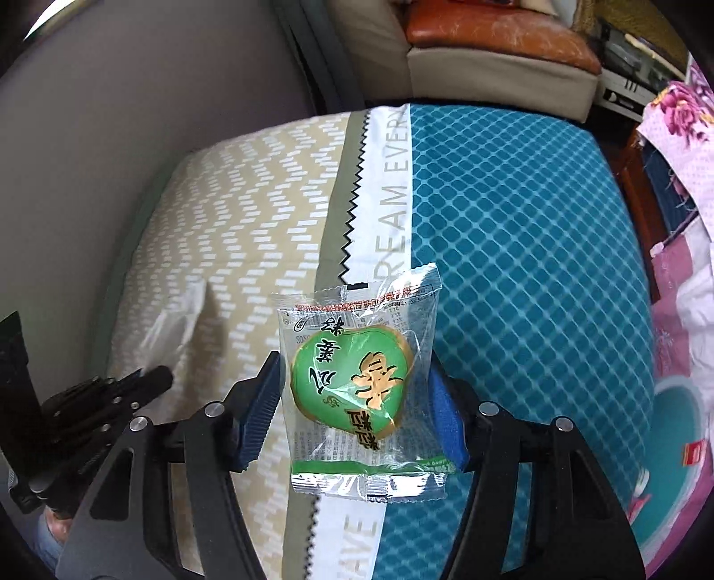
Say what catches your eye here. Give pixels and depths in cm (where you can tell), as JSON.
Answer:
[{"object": "grey wall", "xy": [111, 133]}, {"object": "bed", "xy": [512, 222], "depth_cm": 15.6}, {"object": "green heart label", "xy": [357, 388], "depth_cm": 9.3}]

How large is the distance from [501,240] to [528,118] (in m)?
0.153

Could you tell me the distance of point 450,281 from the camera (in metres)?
0.155

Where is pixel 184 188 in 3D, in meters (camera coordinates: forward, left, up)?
(0.285, 0.212, 0.127)

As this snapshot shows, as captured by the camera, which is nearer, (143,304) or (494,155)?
(494,155)

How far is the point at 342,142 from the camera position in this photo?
0.739ft

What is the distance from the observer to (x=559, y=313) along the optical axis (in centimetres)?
12.9

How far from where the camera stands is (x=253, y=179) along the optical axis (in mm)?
243

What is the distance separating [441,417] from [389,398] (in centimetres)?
2.0

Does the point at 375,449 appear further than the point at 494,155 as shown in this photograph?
No

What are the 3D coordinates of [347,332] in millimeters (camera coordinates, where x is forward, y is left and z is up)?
(105, 2, -17)

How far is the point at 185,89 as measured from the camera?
1.223ft

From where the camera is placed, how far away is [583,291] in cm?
12.7

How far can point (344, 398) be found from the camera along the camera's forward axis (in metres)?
0.093

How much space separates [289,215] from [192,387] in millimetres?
159

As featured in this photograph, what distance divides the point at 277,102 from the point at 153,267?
690mm

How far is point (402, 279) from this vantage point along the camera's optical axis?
109 mm

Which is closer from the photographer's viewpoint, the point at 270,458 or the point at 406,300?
the point at 406,300
